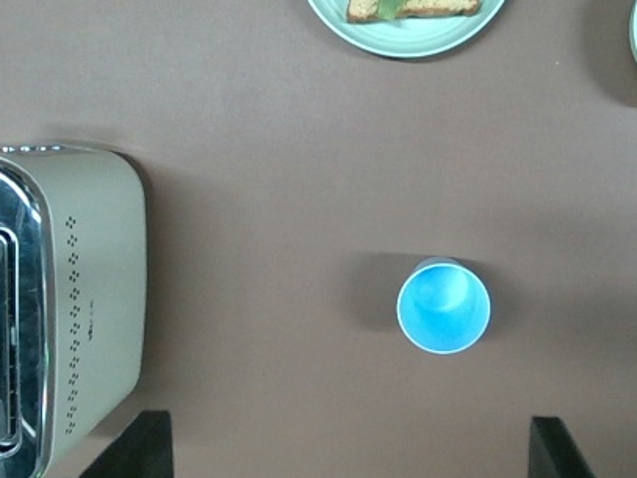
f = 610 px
Moving the toaster toward the bright cup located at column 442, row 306: is that a move to the left or to the right in this view? right
As seen in this image, should the gripper go down or up to get clear of the toaster? down
